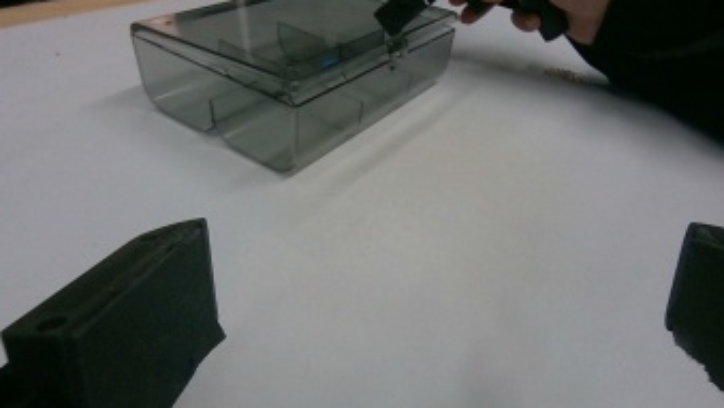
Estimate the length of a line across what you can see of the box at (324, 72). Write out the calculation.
True size ≈ 20.6 cm
Endpoints: (160, 108), (450, 45)
Apparent size = √((450 − 160)² + (108 − 45)²) = 297 px
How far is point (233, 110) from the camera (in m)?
0.250
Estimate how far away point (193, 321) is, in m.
0.083
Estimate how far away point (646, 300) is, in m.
0.222
